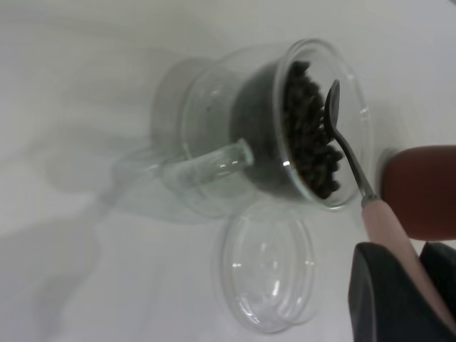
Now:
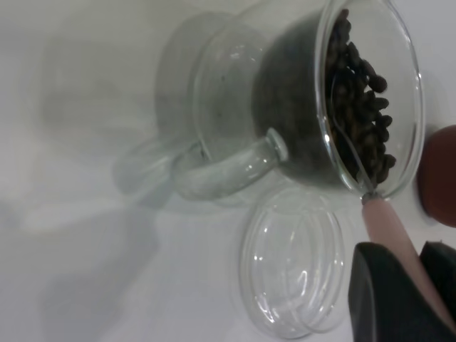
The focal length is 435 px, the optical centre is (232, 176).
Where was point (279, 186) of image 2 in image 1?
[254, 199]
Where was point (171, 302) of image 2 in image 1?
[160, 297]
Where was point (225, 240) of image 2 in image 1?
[207, 245]
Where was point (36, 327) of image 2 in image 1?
[48, 312]
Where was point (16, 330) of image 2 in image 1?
[31, 313]
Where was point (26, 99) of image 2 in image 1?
[43, 124]
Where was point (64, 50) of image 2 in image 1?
[73, 85]
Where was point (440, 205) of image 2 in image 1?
[401, 219]
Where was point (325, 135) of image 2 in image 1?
[284, 152]
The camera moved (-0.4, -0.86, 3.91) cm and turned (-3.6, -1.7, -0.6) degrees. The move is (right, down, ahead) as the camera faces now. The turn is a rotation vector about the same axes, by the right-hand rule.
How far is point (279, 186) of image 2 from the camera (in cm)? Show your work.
Same point in image 1: (254, 199)
Lens distortion: small
Without the rotation = (254, 199) rotated by (3.6, 1.7, 0.6) degrees = (267, 172)
Parallax in y = 172 - 186 = -14 px
Pixels from centre = 172 - 176 = -4 px
Depth = (focal length × move down - pixels from centre × move ahead) / parallax = (435 × (-0.86) - (-4) × 3.91) / (-14) = (-374.1 - (-15.64)) / (-14) = -358.46 / (-14) = 25.6 cm
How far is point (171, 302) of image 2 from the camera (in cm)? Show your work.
Same point in image 1: (160, 297)
Lens distortion: small
Without the rotation = (160, 297) rotated by (3.6, 1.7, 0.6) degrees = (173, 267)
Parallax in y = 267 - 302 = -35 px
Pixels from centre = 267 - 176 = 91 px
Depth = (focal length × move down - pixels from centre × move ahead) / parallax = (435 × (-0.86) - 91 × 3.91) / (-35) = (-374.1 - 355.81) / (-35) = -729.91 / (-35) = 20.9 cm
